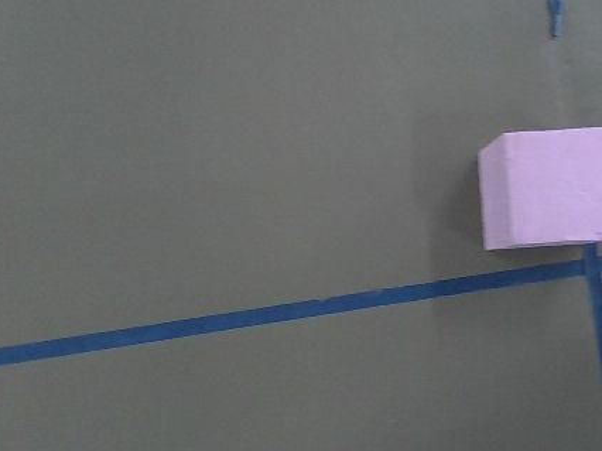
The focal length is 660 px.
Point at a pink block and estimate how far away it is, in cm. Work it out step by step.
Location: (550, 183)
Endpoints: (548, 131), (556, 244)
Apparent size = sqrt((556 - 548)^2 + (244 - 131)^2) = 113 px
True size: about 5.9 cm
Distance from the camera = focal length * true size / apparent size = 660 * 5.9 / 113 = 34.5 cm
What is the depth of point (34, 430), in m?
0.36
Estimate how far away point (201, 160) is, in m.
0.39
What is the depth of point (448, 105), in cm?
40.3
